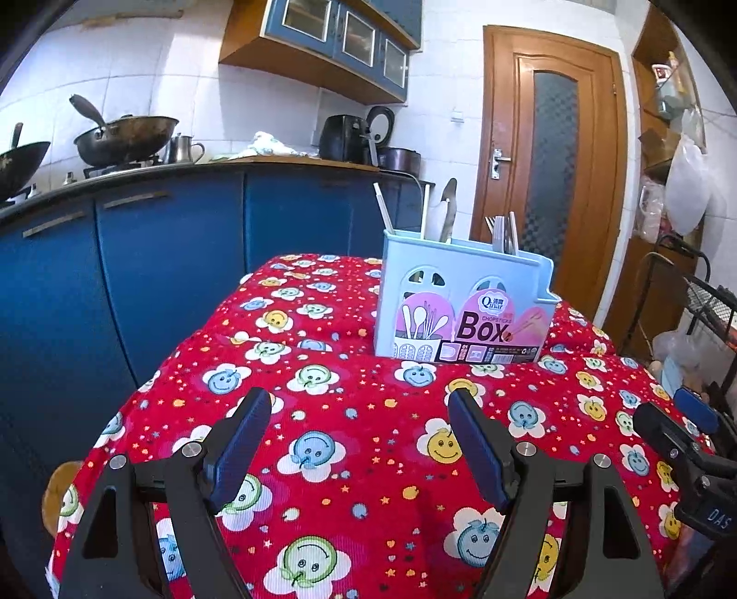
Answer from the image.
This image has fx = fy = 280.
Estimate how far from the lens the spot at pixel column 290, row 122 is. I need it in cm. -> Depth: 115.7 cm.
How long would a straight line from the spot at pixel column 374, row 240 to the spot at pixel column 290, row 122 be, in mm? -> About 765 mm apart.
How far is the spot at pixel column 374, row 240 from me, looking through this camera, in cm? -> 123.7 cm or so.
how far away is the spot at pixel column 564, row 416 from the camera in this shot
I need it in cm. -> It's roughly 18.5 cm from the lens.
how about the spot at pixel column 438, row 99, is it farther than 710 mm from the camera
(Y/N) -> Y
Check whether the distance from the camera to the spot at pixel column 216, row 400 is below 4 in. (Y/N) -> N
